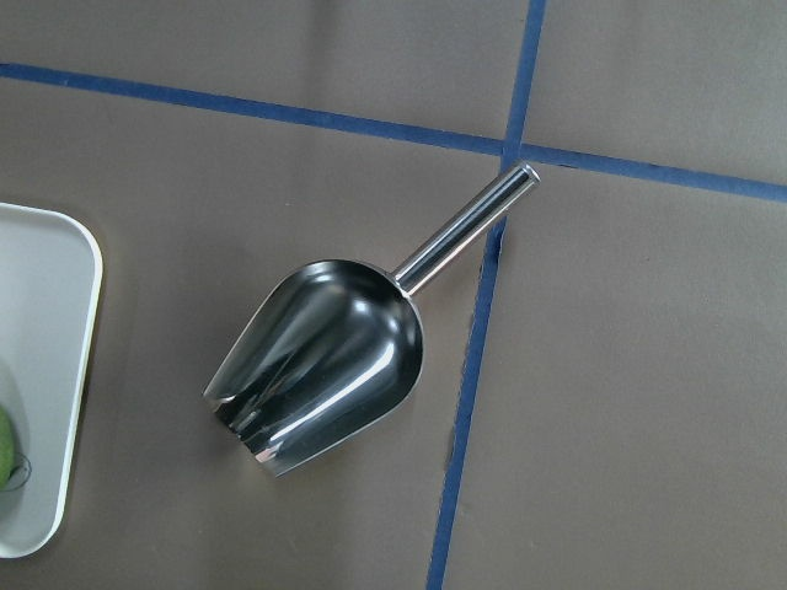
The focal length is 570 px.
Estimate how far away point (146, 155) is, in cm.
36.6
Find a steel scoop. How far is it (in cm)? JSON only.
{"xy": [326, 357], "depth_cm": 33.5}
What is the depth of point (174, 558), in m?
0.37
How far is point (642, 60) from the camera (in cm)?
35.3
